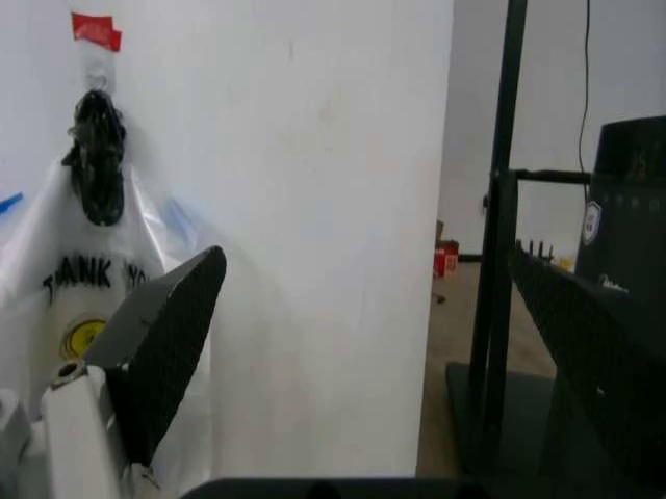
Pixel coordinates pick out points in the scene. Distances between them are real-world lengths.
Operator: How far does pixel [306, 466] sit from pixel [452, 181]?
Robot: 91.4 in
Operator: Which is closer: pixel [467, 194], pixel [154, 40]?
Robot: pixel [154, 40]
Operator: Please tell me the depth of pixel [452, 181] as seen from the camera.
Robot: 101.3 in
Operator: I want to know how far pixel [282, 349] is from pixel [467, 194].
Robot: 94.3 in
